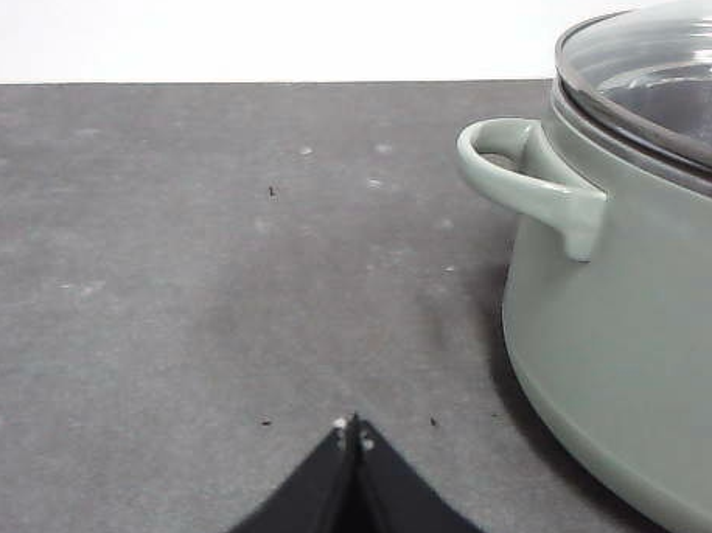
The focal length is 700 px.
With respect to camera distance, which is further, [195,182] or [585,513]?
[195,182]

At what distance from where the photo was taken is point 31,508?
26.0cm

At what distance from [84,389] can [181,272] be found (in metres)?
0.106

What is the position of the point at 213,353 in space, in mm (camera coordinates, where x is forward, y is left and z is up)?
(344, 70, -43)

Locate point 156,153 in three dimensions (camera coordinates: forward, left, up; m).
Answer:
(0.567, 0.159, 0.090)

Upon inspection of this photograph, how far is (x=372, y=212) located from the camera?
0.485 meters

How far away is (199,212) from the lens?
1.572ft

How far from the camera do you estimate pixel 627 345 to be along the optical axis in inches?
8.91

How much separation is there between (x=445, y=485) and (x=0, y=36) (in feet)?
2.126

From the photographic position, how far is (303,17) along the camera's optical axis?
0.723 m

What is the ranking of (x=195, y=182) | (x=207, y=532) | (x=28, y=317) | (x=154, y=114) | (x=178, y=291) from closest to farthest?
1. (x=207, y=532)
2. (x=28, y=317)
3. (x=178, y=291)
4. (x=195, y=182)
5. (x=154, y=114)

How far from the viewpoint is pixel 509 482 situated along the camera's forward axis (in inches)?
10.85

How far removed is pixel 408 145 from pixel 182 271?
256 mm

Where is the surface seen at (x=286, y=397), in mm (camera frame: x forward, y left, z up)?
(317, 31, -59)

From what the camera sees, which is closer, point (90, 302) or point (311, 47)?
point (90, 302)

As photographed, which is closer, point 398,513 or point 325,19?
point 398,513

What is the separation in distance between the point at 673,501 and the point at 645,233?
9.0 centimetres

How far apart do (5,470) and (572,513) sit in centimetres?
22.1

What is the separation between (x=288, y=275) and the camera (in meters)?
0.409

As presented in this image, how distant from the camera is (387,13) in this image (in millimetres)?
731

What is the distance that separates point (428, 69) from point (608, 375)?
58.1cm

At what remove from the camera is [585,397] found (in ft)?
0.812

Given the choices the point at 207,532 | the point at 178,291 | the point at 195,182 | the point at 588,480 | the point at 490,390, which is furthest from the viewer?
the point at 195,182
